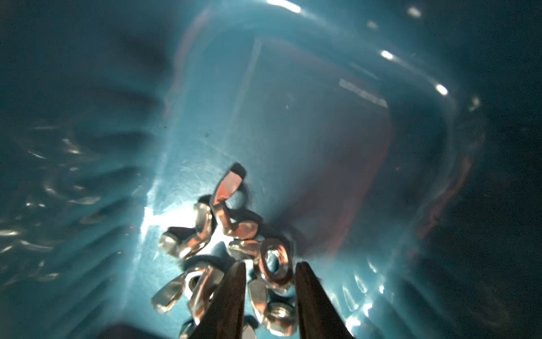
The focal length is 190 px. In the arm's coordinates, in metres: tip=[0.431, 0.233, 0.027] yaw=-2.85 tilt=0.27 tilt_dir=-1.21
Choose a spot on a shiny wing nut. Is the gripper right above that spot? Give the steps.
Shiny wing nut: at (166, 298)
Spot straight below the gripper: (269, 271)
Offset right in the picture ~ -0.053 m
Offset up in the picture ~ -0.014 m
Picture right, in the arm's axes = (cos(yaw), sin(yaw)) = (cos(-2.85), sin(-2.85)) = (-0.958, -0.287)
Picture up, in the arm's axes = (-sin(yaw), cos(yaw)) = (0.287, -0.958)
Move = offset right * picture right + offset up * picture up = -0.053 * (-0.958, -0.287) + (-0.014) * (0.287, -0.958) = (0.047, 0.029) m
New position = tip + move = (0.431, 0.233) + (0.047, 0.029) = (0.478, 0.262) m
Distance to move = sqrt(0.047**2 + 0.029**2) = 0.055 m
Lined up (within 0.02 m)? 0.055 >= 0.02, so no
